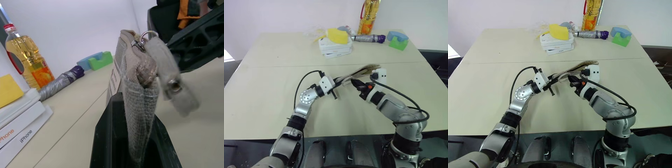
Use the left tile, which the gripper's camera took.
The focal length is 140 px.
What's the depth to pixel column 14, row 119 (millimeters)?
285 mm
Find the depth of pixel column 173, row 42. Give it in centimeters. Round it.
10 cm
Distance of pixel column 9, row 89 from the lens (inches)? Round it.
11 in
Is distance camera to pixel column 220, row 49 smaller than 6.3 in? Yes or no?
yes
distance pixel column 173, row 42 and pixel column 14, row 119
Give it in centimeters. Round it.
33 cm
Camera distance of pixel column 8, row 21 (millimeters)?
538 mm
